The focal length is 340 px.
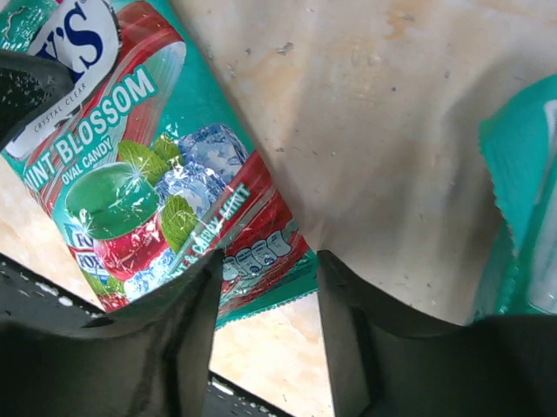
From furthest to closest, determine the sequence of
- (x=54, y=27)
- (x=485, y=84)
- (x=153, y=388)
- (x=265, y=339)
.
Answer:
1. (x=265, y=339)
2. (x=54, y=27)
3. (x=485, y=84)
4. (x=153, y=388)

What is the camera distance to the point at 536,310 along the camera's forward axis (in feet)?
0.319

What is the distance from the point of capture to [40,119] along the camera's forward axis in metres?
0.140

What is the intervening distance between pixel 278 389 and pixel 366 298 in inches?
5.17

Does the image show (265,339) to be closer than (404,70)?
No

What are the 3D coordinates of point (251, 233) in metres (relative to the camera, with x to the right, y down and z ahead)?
(-0.011, 0.009, 0.136)

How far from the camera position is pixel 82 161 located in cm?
13.9

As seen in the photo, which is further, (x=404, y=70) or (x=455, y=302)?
(x=455, y=302)

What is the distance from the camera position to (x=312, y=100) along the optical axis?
0.127 metres

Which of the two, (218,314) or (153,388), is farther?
(218,314)

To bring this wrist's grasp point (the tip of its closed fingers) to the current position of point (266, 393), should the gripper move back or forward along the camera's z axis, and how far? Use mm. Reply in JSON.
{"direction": "forward", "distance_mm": 51}

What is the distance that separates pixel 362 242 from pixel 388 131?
0.047 meters

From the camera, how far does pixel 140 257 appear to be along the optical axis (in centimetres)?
14.9

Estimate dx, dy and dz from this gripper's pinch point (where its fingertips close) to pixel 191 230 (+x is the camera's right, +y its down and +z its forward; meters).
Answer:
(-0.031, -0.012, -0.011)

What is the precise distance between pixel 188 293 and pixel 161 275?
0.059 m

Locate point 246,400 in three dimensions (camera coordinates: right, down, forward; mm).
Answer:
(-20, 117, 209)

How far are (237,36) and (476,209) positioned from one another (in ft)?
0.357

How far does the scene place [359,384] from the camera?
82 millimetres

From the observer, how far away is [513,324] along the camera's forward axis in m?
0.035

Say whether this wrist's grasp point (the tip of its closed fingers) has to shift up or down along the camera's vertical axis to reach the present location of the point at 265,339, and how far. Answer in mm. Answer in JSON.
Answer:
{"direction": "down", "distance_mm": 49}

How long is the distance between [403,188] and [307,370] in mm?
113

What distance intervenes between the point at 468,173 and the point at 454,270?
0.130 feet

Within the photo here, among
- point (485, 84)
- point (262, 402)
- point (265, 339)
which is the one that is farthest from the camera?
point (262, 402)

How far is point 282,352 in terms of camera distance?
183 millimetres

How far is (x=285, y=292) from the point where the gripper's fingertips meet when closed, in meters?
0.016

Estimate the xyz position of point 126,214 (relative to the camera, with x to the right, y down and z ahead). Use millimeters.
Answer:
(-63, 1, 142)

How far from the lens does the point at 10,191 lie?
0.211 m
